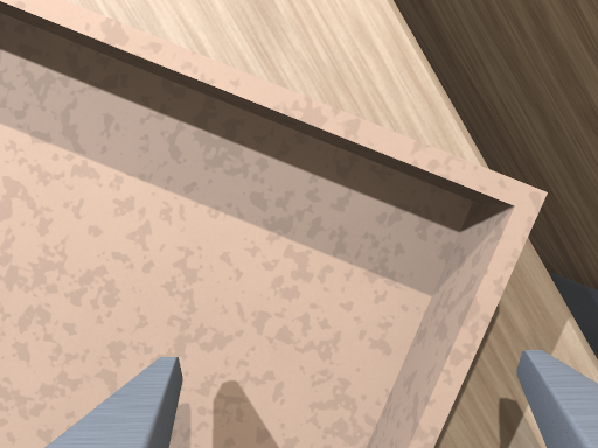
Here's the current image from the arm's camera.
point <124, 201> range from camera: 12.6 centimeters
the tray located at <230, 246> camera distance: 12.6 centimeters
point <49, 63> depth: 12.4 centimeters
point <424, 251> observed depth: 12.4 centimeters
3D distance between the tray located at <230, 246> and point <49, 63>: 6.4 centimeters
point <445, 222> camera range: 12.3 centimeters
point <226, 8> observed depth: 12.4 centimeters
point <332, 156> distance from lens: 12.3 centimeters
